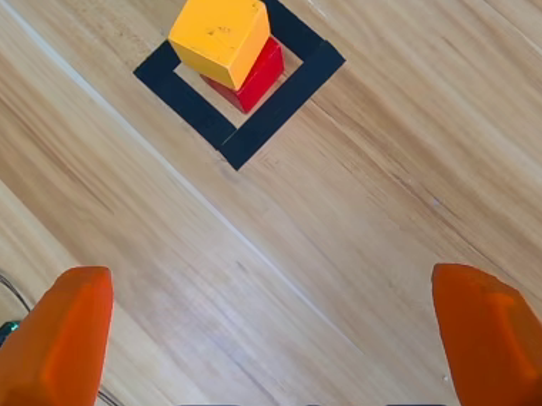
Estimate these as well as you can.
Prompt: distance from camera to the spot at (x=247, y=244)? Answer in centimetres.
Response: 36.5 centimetres.

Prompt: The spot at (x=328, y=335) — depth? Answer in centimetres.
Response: 35.2 centimetres.

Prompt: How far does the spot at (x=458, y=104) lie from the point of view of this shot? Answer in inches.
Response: 14.5 inches.

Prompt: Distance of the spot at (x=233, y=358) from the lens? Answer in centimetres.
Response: 35.4 centimetres.

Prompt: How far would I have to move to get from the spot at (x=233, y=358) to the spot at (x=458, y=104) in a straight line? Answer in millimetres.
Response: 218 millimetres.

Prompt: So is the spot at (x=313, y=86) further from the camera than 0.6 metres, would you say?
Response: No.

